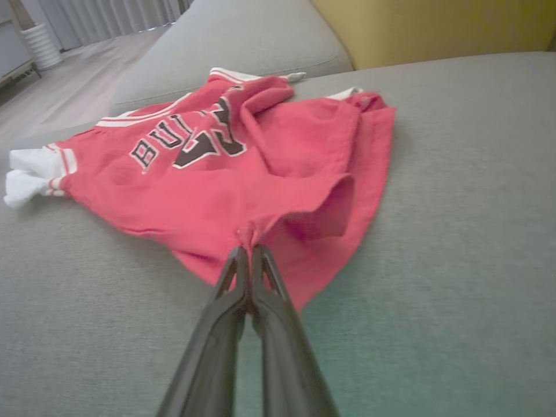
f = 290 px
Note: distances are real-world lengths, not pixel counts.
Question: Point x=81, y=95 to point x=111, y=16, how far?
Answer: about 197.3 cm

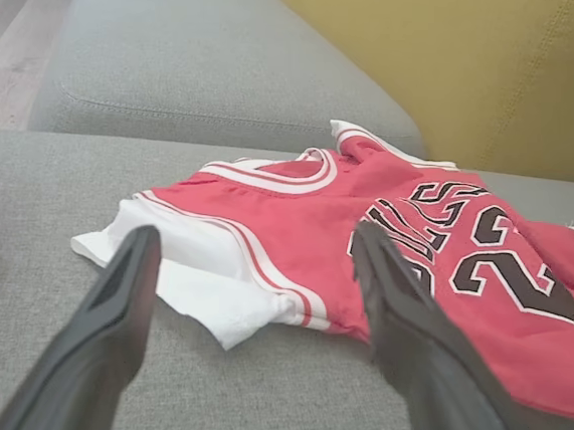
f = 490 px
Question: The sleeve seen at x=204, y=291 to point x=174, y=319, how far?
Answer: about 2.3 cm

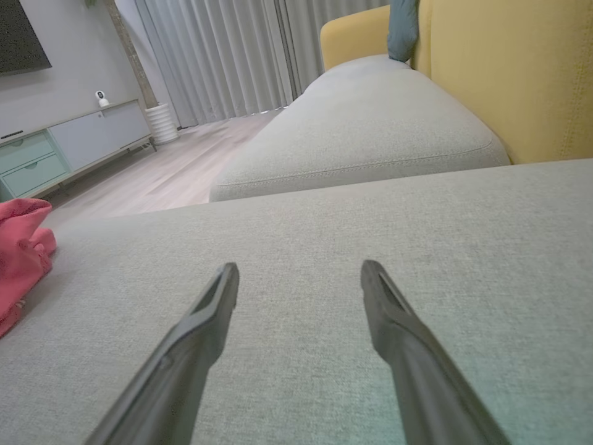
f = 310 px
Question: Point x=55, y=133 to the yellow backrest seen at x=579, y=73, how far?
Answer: about 265.1 cm

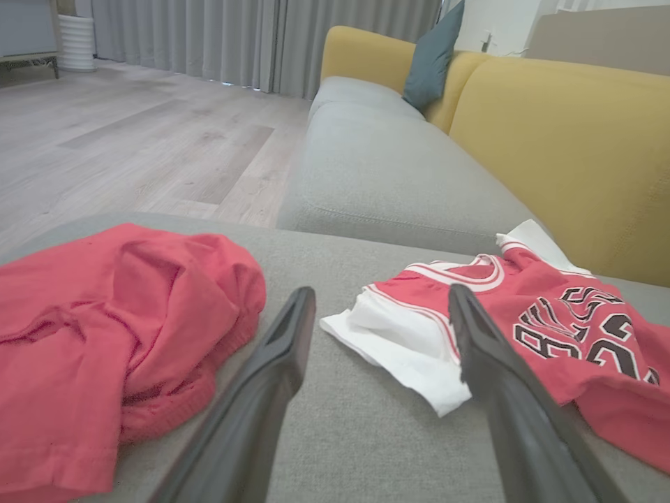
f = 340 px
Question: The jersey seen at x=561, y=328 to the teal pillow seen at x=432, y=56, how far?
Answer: about 174.8 cm

